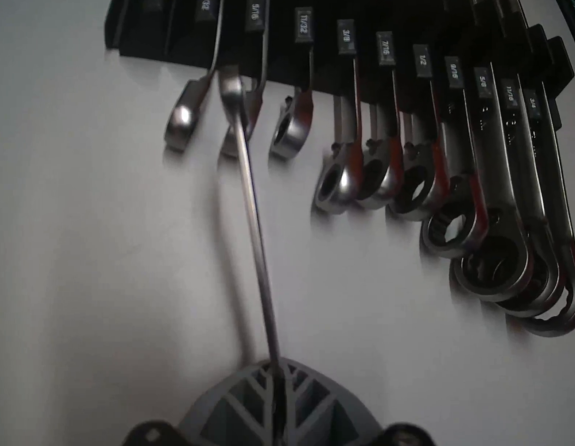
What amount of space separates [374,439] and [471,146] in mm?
136

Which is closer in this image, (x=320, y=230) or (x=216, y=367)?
(x=216, y=367)

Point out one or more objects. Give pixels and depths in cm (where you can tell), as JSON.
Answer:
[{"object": "slim silver wrench", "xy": [251, 212]}, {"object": "case", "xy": [140, 25], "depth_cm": 12.5}]

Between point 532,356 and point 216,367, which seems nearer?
point 216,367

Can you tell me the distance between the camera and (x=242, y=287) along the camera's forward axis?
128 mm

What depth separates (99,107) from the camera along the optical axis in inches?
5.07

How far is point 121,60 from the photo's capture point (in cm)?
13.7

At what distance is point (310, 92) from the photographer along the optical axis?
0.461 feet

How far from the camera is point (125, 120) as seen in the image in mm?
131

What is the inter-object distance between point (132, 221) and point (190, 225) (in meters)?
0.020

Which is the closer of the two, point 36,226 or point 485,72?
point 36,226

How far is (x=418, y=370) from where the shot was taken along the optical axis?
14.1 centimetres

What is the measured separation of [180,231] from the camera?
12.6 centimetres

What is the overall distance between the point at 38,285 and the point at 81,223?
25 millimetres

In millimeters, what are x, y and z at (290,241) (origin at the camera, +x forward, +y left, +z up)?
(139, -1, -6)

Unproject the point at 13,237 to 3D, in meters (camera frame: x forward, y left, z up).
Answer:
(0.108, 0.091, -0.003)

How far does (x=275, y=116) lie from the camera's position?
15.1 centimetres

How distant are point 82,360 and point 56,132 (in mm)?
80
